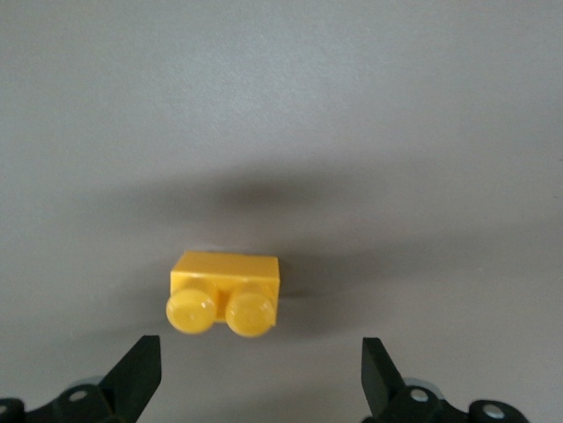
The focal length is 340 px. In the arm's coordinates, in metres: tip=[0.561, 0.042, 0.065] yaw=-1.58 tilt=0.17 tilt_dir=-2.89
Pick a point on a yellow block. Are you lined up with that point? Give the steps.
Yellow block: pixel (215, 286)
Where the gripper would land: (263, 318)
Offset right in the picture ≈ -0.027 m
Offset up in the picture ≈ 0.013 m
Picture right, in the arm's axes = (cos(yaw), sin(yaw)) = (cos(-1.58), sin(-1.58)) = (-0.009, -1.000)
Picture up, in the arm's axes = (-sin(yaw), cos(yaw)) = (1.000, -0.009)
Move = offset right * picture right + offset up * picture up = -0.027 * (-0.009, -1.000) + 0.013 * (1.000, -0.009) = (0.013, 0.027) m
Goal = tip + move = (0.561, 0.042) + (0.013, 0.027) = (0.574, 0.069) m
Length of the move = sqrt(0.013^2 + 0.027^2) = 0.030 m
Lined up (within 0.02 m)? 0.030 >= 0.02, so no
